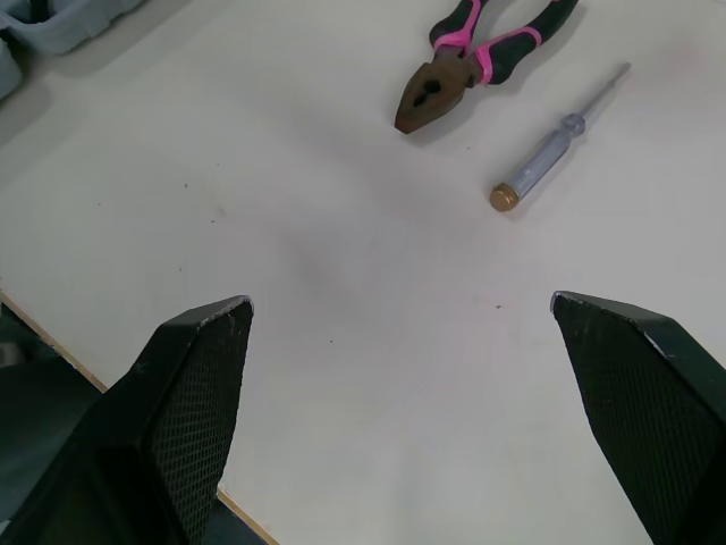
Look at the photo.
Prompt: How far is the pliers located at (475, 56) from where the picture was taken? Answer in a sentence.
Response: The camera is 227 mm from the pliers located at (475, 56).

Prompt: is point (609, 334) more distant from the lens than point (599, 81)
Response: nope

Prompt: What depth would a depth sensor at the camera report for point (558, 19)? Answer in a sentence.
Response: I'd estimate 242 mm.

